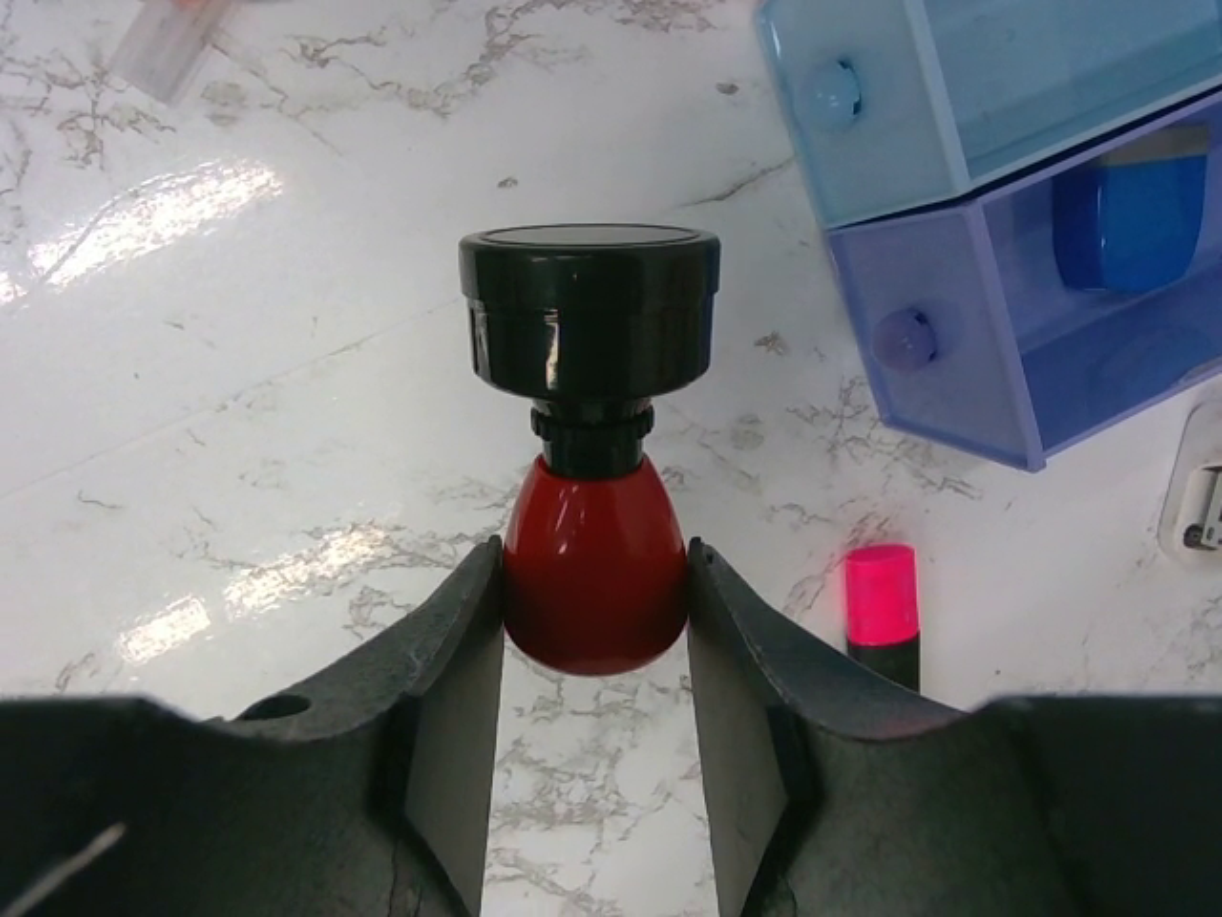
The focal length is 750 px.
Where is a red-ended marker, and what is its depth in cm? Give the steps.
Pixel: (881, 572)
Edges: (846, 619), (916, 617)
Apparent size = sqrt((916 - 846)**2 + (619 - 617)**2) = 70 px
True size ~ 2.5 cm
Distance from the camera = focal length * true size / apparent size = 750 * 2.5 / 70 = 26.8 cm
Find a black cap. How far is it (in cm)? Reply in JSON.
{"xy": [592, 314], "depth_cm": 10.5}
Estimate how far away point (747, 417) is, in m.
0.263
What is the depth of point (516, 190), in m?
0.238
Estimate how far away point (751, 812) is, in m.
0.078
